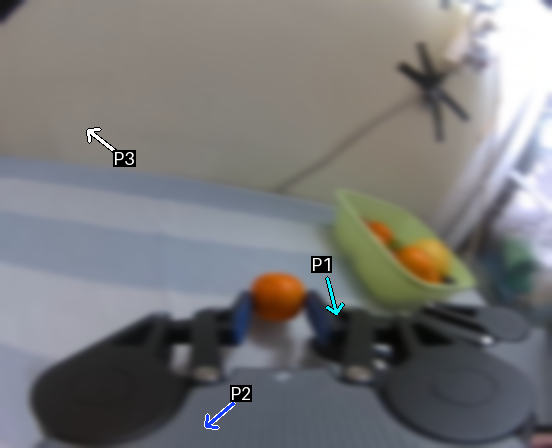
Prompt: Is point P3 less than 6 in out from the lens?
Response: Nope

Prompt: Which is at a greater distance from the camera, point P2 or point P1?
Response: Point P1

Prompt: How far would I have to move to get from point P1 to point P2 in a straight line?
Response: 3.3 in

